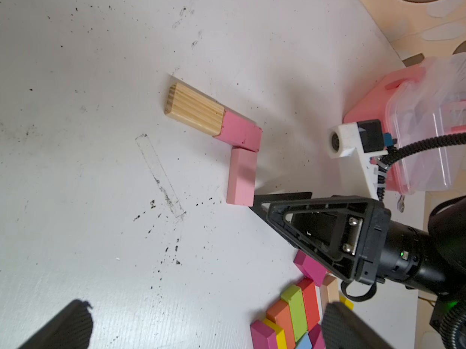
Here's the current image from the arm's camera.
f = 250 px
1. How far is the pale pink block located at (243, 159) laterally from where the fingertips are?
I'd say 1.6 inches right.
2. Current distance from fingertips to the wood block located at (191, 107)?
It's 7.3 inches.
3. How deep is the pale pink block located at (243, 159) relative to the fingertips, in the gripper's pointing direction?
It's 7.8 inches.
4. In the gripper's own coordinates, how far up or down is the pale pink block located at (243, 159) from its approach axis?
Move 1.1 inches down.
